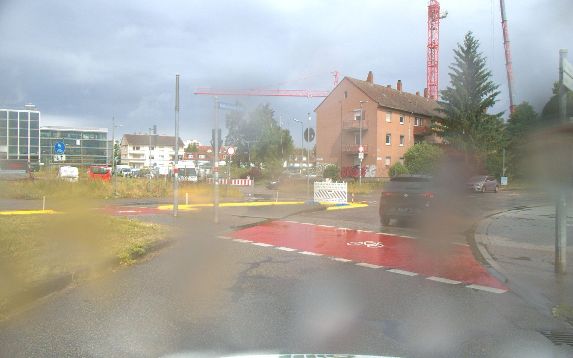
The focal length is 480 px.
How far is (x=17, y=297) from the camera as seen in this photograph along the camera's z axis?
527 cm

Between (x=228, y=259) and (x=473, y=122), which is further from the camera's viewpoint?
(x=473, y=122)

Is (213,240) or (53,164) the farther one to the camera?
(53,164)

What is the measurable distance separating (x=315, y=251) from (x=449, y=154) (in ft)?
176

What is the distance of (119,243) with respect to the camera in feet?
28.5

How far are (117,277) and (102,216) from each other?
8.85 meters

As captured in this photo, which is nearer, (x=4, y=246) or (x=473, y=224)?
(x=4, y=246)

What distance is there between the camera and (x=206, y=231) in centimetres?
1161

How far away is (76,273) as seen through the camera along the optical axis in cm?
642

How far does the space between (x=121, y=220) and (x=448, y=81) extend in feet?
177

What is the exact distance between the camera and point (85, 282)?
650 cm

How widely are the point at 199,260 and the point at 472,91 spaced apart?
59301mm

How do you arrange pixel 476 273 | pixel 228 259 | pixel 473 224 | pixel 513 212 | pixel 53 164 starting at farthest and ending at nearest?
pixel 53 164 → pixel 513 212 → pixel 473 224 → pixel 228 259 → pixel 476 273

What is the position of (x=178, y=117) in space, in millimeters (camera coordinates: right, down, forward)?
(-3792, -1864, 16222)

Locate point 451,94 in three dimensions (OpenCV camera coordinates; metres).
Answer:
(20.00, -9.72, 60.15)

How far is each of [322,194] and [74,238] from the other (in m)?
15.5

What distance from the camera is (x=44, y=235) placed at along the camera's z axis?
10.1 meters

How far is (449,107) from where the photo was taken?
2388 inches

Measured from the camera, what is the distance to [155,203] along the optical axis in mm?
23485

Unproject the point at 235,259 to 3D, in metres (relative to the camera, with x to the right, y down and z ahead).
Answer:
(-0.97, 1.40, 8.44)

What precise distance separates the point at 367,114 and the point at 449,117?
10323 millimetres

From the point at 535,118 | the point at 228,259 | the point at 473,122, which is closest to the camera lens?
the point at 228,259

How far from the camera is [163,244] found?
30.4 feet
